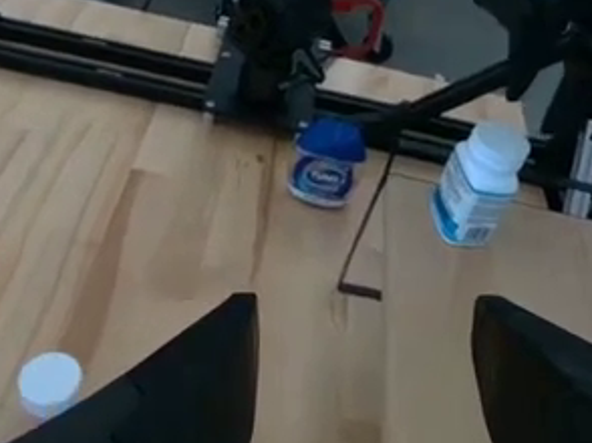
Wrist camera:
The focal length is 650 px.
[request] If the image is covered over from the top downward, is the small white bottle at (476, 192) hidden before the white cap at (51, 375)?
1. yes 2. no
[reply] 1
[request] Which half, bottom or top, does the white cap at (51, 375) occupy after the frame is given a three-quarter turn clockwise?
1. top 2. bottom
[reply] 2
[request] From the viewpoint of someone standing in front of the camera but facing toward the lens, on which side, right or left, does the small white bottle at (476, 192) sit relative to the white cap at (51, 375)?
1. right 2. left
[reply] 2
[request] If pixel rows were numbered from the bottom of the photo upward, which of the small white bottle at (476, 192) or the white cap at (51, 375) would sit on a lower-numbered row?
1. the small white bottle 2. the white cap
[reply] 2
